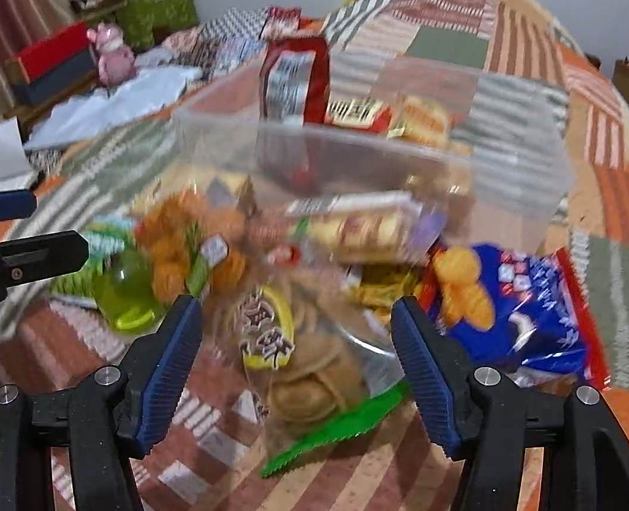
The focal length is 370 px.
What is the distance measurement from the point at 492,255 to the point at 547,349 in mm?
54

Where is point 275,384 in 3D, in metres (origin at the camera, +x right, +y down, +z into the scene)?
(-0.014, 0.048, 0.130)

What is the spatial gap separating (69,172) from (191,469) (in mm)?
361

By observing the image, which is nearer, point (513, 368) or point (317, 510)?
point (317, 510)

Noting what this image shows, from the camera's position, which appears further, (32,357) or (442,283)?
(32,357)

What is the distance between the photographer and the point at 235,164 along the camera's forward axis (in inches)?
9.25

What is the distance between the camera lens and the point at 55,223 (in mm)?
267

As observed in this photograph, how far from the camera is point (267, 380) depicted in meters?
0.13

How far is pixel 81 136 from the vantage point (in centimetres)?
63.4

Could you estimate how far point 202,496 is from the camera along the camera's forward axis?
119 mm

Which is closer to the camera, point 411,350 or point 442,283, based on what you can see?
point 411,350

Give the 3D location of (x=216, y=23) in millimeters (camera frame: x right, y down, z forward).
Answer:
(-297, -706, 936)

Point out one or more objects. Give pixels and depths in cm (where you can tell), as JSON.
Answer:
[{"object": "pink toy", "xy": [110, 54], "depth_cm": 84.7}, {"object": "clear plastic bin", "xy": [512, 158]}, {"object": "green crate", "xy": [157, 4], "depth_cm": 123.7}, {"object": "blue bag", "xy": [525, 307], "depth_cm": 14.6}, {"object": "red snack bag", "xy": [292, 81], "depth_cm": 22.0}]

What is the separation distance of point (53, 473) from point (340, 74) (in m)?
0.47

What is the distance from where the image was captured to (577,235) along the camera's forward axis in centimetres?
22.0

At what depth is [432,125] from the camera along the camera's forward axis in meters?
0.22

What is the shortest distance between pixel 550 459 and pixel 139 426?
0.09m

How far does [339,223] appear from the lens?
0.18m
